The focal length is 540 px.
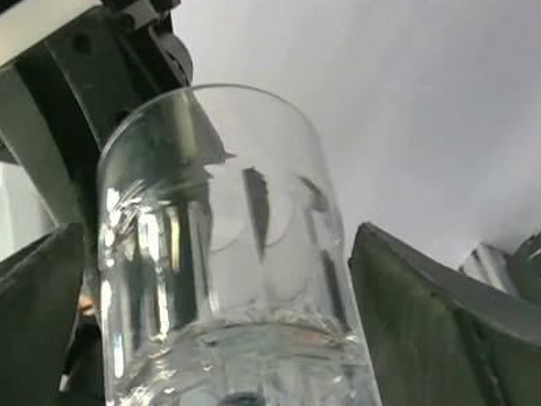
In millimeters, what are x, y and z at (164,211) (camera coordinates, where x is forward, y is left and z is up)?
(140, 28, -2)

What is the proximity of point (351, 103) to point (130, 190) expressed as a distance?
0.50 metres

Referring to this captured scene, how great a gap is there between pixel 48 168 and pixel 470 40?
0.51 m

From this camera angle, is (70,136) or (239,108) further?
(70,136)

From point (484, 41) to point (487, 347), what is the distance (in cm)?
56.8

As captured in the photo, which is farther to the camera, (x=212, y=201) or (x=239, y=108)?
(x=239, y=108)

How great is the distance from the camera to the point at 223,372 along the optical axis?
0.12 metres

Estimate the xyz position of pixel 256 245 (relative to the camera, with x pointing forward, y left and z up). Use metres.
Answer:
(0.130, 0.004, -0.010)

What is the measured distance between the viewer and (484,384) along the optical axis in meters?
0.08

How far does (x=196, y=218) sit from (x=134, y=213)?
2.2 centimetres

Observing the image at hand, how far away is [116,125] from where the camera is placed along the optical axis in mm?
186

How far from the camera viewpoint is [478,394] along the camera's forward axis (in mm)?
79

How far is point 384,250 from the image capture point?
121mm

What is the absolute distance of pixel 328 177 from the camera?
17.2 centimetres

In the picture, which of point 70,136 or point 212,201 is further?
point 70,136

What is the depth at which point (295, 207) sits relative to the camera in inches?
5.63

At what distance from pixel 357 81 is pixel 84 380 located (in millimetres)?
416

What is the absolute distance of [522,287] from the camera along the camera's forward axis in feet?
1.97

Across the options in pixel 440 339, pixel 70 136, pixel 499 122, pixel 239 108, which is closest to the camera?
pixel 440 339

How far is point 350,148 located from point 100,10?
0.49 meters

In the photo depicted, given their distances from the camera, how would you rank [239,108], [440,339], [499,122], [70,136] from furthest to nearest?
[499,122] > [70,136] > [239,108] > [440,339]

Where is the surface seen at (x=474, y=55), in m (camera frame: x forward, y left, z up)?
(0.583, -0.218, 0.158)

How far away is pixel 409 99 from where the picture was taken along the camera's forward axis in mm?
613
